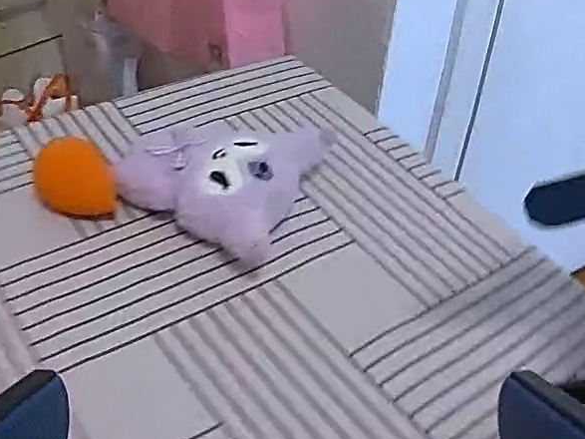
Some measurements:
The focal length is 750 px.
Can I get the width of the orange plush near (75, 182)? Tell me briefly.
=> Approximately 44 mm.
distance camera the pale purple plush near (229, 187)
Tell me briefly.
=> The pale purple plush near (229, 187) sits about 385 mm away.
Camera distance of the orange plush near (75, 182)? Tell me briefly.
=> It's 390 mm away.
